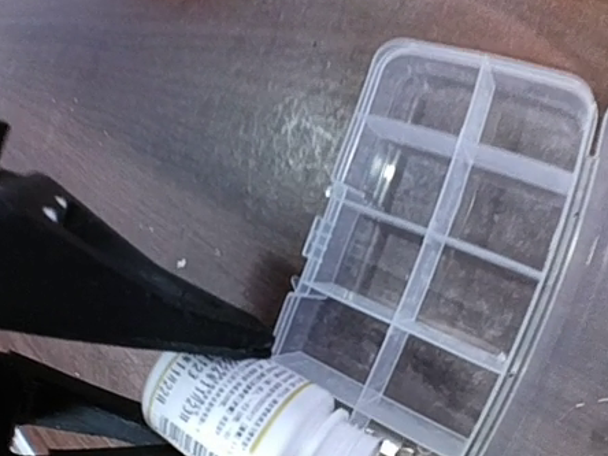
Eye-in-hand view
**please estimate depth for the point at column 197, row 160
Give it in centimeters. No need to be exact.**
18 cm.

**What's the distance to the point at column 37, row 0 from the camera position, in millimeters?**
298 mm.

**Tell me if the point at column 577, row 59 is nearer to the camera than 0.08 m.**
No.

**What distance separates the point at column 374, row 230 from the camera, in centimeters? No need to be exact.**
14 cm.

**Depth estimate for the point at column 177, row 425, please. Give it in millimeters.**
100 mm.

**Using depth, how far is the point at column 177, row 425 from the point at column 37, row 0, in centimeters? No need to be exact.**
35 cm.

